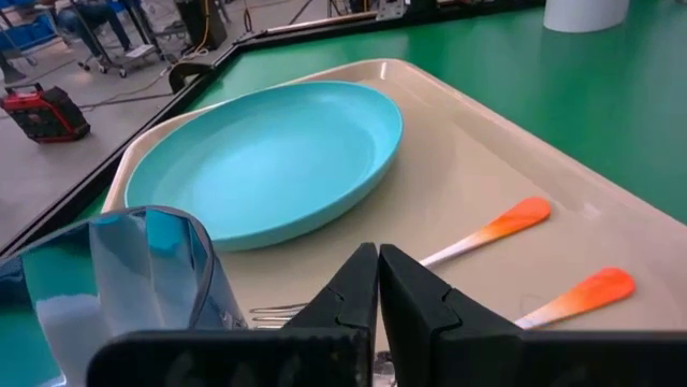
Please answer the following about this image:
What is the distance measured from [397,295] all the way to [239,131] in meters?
0.326

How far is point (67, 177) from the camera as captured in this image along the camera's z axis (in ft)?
6.872

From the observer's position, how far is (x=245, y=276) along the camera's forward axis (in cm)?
22.2

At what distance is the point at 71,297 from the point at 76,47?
5.243 m

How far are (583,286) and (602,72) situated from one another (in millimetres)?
328

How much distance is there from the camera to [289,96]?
0.380 metres

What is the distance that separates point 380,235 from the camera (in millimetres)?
225

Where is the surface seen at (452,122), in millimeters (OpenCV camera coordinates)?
(95, -67, 311)

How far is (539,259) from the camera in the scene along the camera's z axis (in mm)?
179

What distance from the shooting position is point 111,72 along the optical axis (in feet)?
11.249

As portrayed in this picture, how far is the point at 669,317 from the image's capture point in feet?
0.481

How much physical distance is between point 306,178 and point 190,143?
147mm

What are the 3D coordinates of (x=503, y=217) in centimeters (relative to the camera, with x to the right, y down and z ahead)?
(9.5, 1.3, 20.8)

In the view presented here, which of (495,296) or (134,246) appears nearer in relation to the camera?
(134,246)

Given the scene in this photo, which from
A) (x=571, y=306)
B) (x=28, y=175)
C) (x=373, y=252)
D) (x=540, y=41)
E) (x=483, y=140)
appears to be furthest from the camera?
(x=28, y=175)

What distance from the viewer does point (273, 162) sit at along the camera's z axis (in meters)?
0.318

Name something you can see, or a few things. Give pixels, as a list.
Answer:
- cup [150,273]

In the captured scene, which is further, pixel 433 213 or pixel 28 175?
pixel 28 175
